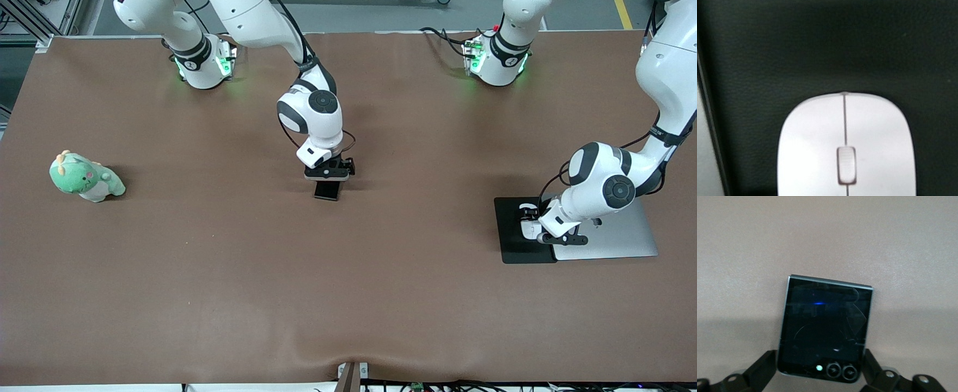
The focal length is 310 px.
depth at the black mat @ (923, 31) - 127 millimetres
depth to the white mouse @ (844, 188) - 127 millimetres
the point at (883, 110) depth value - 127 millimetres
